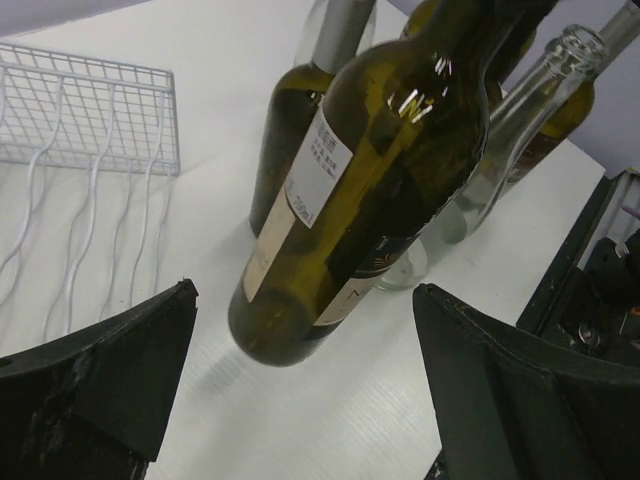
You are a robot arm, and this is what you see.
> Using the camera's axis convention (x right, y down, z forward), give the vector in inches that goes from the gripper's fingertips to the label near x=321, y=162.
[0.2, -2.2, 1.0]
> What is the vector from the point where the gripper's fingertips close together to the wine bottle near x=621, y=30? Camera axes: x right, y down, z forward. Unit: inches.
[10.8, -8.3, 7.9]
